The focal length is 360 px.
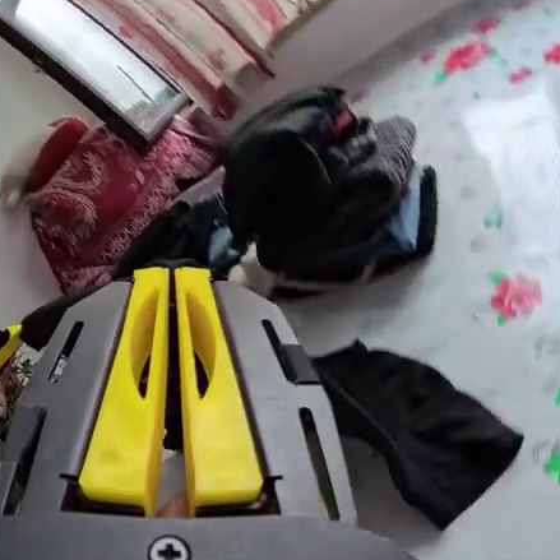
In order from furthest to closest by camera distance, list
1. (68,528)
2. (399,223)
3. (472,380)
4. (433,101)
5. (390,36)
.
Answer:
(390,36) > (433,101) > (399,223) > (472,380) > (68,528)

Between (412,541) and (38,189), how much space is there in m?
2.288

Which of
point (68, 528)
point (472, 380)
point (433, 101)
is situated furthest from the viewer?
point (433, 101)

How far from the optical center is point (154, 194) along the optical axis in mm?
1926

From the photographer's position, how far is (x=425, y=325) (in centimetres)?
73.5

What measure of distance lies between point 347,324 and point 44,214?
1797mm

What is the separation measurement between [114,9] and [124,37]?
0.720ft

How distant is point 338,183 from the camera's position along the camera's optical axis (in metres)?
0.846

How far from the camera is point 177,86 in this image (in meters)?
2.384

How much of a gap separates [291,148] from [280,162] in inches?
1.86

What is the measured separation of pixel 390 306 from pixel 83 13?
2788 mm

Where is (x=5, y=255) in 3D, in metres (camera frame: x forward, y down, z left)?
(1.782, -0.162, 1.687)

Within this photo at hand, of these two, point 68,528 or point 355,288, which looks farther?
point 355,288

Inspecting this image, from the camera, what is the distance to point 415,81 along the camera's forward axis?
140.8 cm

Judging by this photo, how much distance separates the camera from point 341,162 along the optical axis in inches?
32.67

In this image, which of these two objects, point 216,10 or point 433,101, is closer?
point 433,101

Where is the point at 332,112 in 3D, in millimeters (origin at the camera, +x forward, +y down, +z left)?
(852, -402, -148)

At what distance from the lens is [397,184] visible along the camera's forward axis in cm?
75.1

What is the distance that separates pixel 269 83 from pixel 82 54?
1366mm

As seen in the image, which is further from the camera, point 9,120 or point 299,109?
point 9,120

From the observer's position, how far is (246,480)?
63 mm

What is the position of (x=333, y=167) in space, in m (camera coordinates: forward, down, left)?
(0.842, -0.259, -0.135)

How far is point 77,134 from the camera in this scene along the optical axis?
6.046 feet
